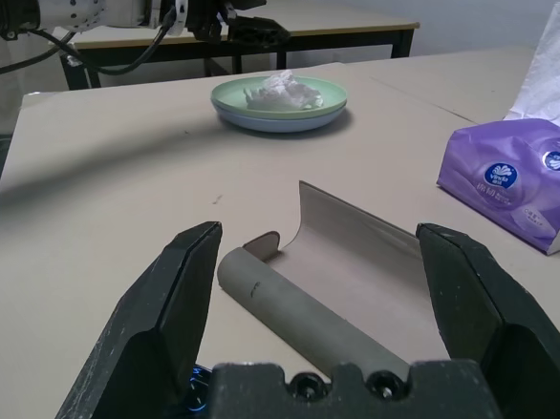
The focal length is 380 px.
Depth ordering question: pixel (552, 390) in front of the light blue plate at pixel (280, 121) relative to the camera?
Yes.
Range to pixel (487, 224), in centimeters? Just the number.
33.1
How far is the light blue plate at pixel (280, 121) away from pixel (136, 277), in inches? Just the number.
10.5
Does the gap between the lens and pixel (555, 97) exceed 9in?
Yes.
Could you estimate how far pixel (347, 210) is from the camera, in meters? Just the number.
0.266
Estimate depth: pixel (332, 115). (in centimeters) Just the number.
48.1
